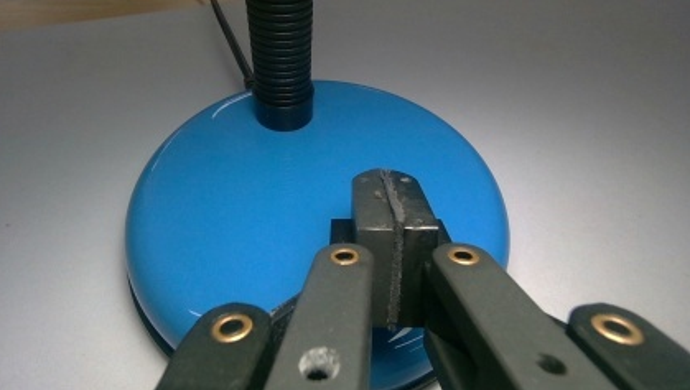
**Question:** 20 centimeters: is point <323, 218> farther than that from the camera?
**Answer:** No.

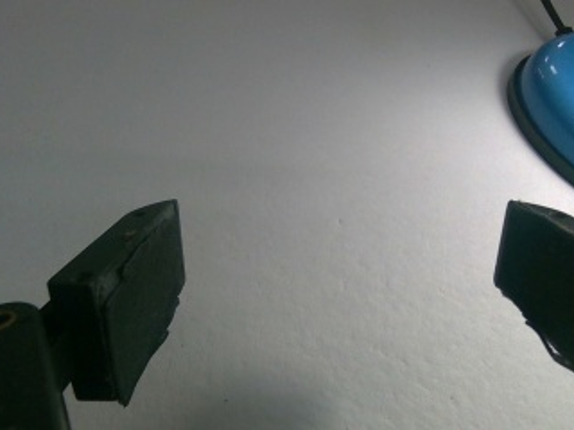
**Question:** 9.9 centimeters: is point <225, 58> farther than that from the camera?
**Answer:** Yes.

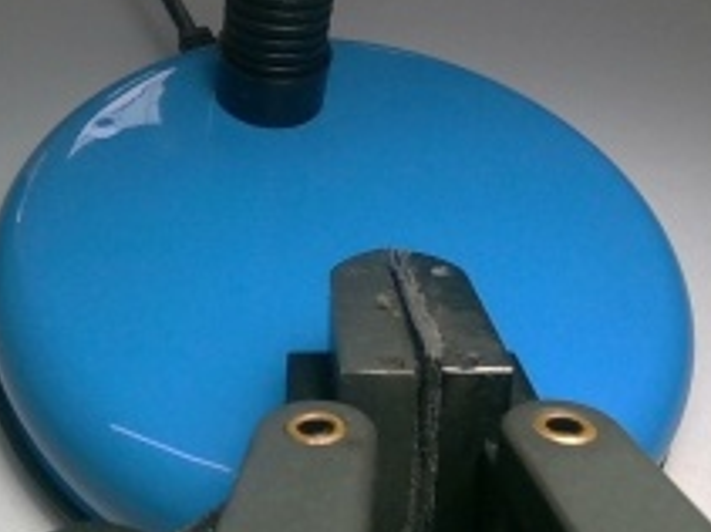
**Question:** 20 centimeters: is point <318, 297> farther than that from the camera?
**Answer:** No.

